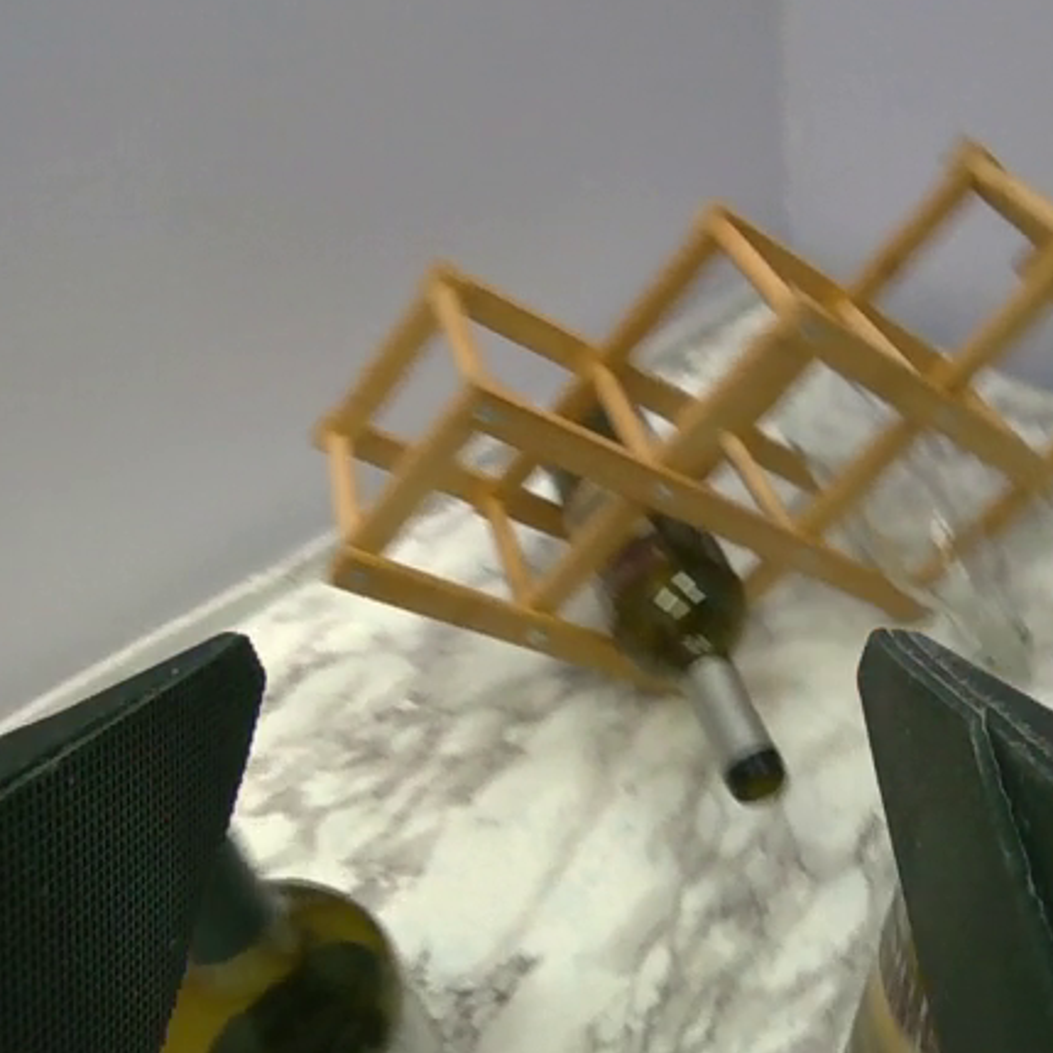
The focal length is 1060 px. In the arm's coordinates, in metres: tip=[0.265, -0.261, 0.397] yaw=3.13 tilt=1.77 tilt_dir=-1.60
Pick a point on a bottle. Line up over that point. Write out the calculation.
Bottle: pixel (667, 576)
Spot straight below the gripper: below the picture
Offset right in the picture ≈ 0.013 m
Offset up in the picture ≈ 0.305 m
Picture right, in the arm's axes = (cos(yaw), sin(yaw)) = (cos(3.13), sin(3.13)) = (-1.000, 0.012)
Picture up, in the arm's axes = (-sin(yaw), cos(yaw)) = (-0.012, -1.000)
Move = offset right × picture right + offset up × picture up = 0.013 × (-1.000, 0.012) + 0.305 × (-0.012, -1.000) = (-0.017, -0.305) m
Target = tip + move = (0.265, -0.261) + (-0.017, -0.305) = (0.248, -0.566) m
Length of the move = √((-0.017)² + (-0.305)²) = 0.305 m
Lined up before moving (within 0.02 m)? 0.305 ≥ 0.02, so no
